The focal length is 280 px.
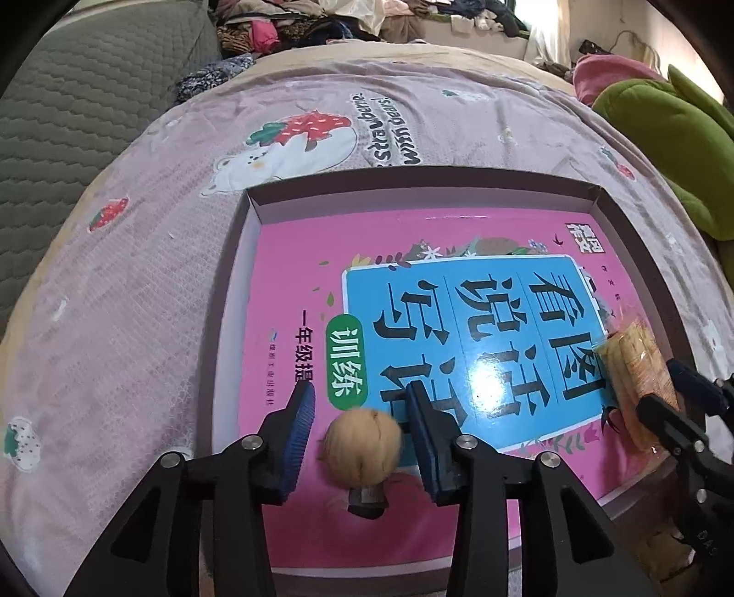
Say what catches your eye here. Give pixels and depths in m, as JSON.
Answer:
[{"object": "box", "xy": [257, 202], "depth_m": 0.181}, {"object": "walnut", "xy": [363, 448], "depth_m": 0.099}]

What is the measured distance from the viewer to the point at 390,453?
0.332 ft

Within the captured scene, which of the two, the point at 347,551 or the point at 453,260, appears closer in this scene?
the point at 347,551

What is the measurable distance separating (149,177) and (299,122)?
0.21 m

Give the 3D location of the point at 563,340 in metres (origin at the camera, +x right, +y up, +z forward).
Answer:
(0.120, -0.015, 0.138)

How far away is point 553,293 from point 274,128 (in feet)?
1.09

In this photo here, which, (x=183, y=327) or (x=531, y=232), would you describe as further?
(x=531, y=232)

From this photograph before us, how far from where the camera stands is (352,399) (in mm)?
133

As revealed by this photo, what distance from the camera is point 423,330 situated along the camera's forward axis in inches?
5.80

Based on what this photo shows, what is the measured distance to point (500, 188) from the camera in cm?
18.3

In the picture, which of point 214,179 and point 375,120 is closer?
point 214,179

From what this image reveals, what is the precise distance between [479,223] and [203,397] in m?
0.20

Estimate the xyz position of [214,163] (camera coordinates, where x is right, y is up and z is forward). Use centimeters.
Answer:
(-16.1, 16.4, 24.5)

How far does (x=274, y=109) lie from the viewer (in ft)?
1.01

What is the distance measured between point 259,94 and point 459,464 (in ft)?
1.82

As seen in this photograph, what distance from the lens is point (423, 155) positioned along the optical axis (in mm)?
232

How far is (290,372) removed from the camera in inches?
5.53

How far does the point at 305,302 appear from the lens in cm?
16.0
